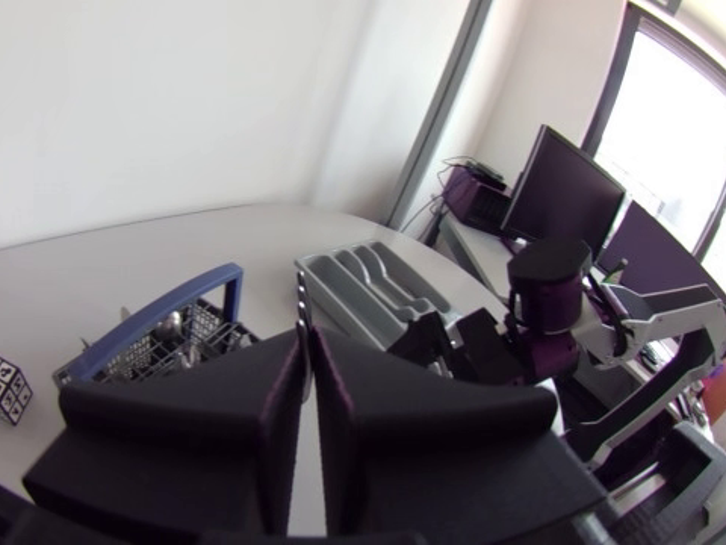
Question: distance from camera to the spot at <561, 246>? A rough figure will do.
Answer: 24 cm

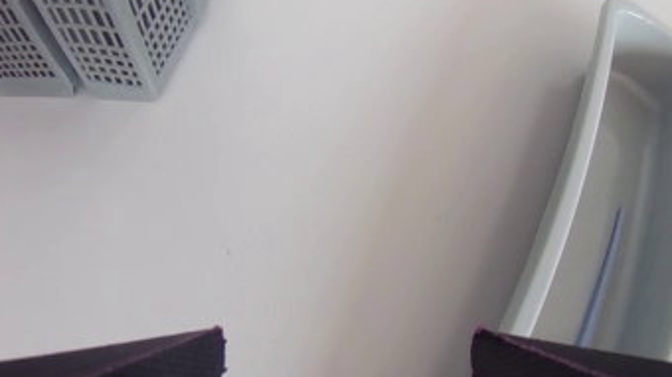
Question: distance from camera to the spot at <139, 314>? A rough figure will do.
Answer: 20 cm

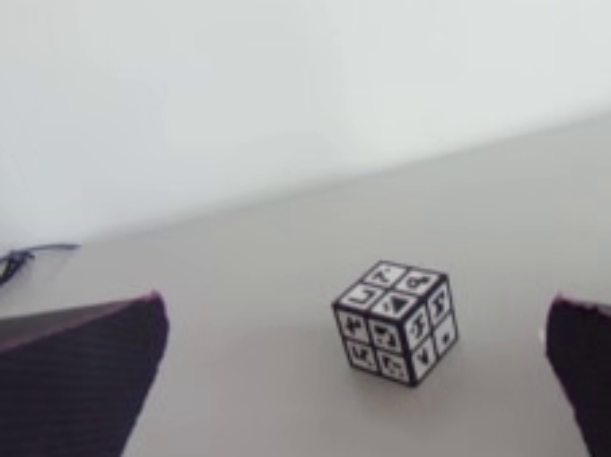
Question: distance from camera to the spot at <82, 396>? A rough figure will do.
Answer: 9 cm

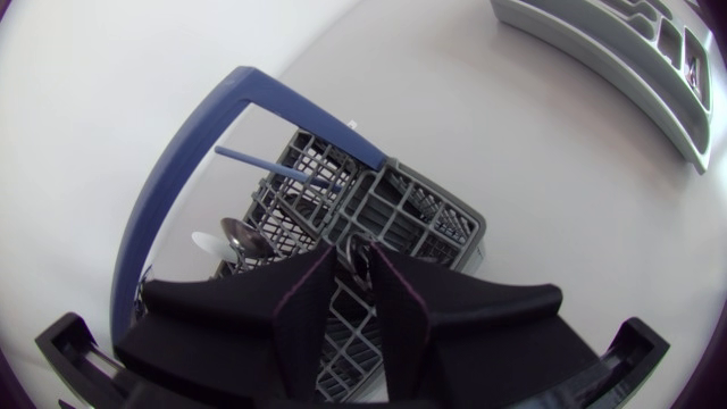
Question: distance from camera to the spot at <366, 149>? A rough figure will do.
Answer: 13 cm

